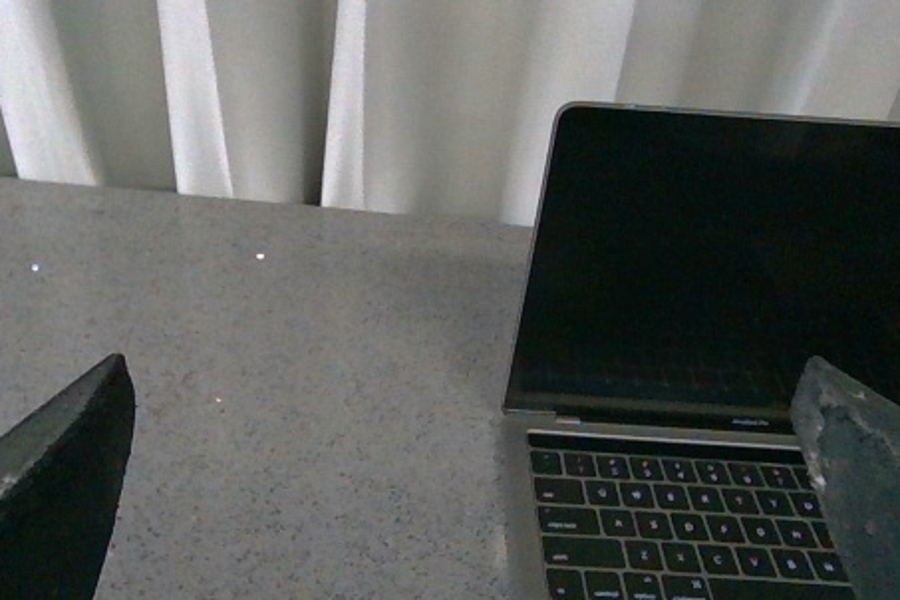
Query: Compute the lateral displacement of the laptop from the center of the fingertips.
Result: 12.8 cm right
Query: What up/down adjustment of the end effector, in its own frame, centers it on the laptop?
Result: 27.5 cm down
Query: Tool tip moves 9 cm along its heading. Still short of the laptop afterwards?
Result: yes
